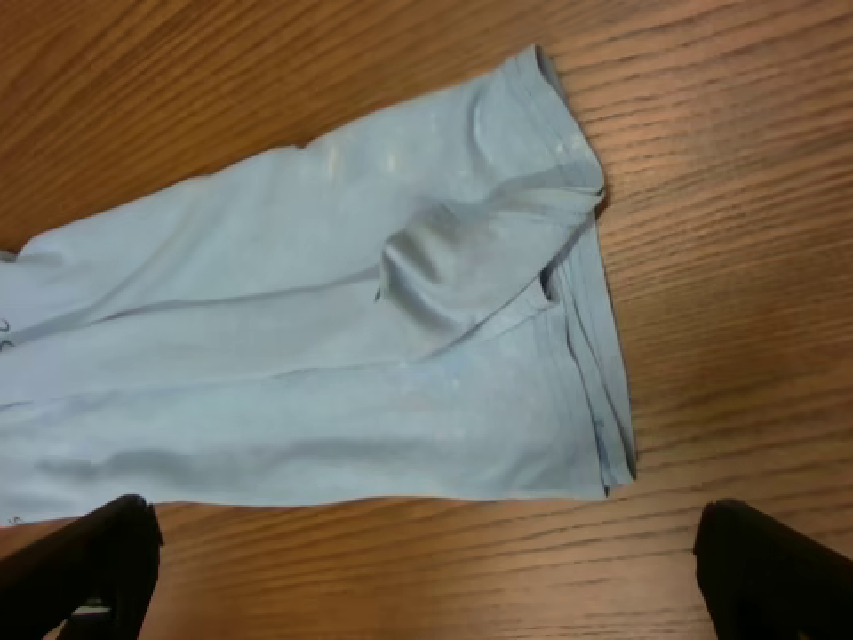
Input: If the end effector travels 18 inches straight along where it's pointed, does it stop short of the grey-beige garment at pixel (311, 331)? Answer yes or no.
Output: No.
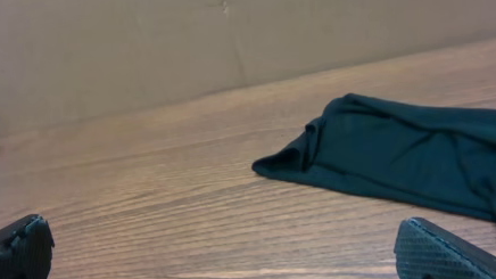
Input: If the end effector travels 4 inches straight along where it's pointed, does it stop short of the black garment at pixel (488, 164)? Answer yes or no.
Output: Yes.
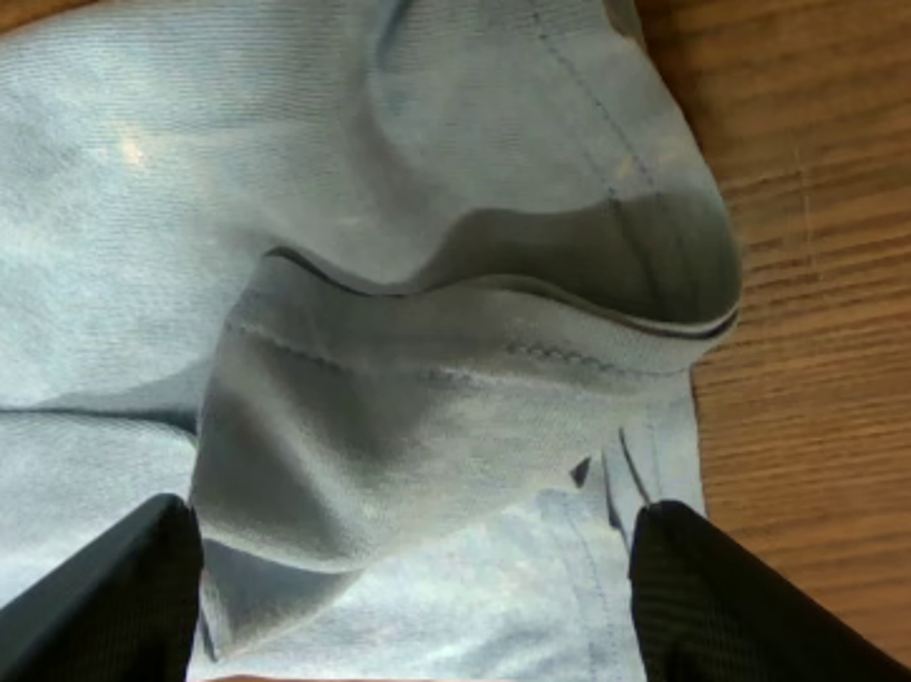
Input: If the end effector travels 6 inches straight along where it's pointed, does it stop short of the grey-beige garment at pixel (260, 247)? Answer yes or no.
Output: No.
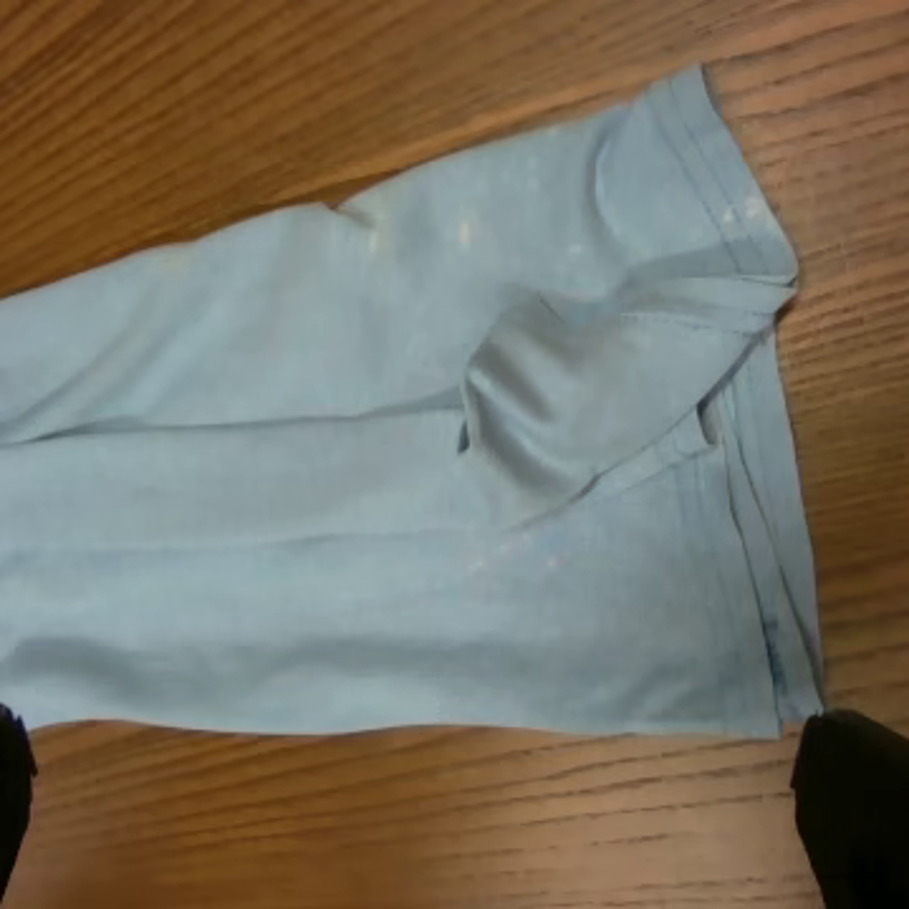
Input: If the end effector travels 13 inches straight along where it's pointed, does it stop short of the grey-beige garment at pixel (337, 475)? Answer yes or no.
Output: No.
